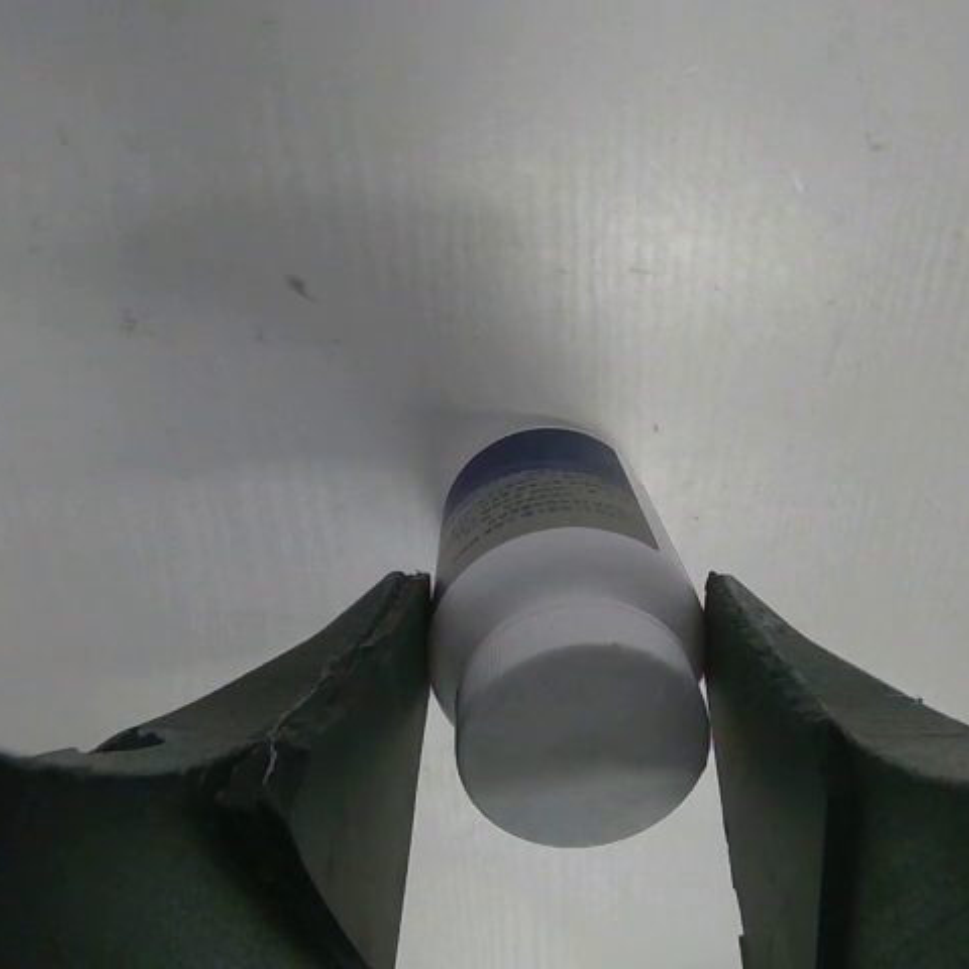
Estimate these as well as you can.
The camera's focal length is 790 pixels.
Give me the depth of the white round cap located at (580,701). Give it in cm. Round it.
11 cm.
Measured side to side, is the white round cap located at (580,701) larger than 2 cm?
Yep.
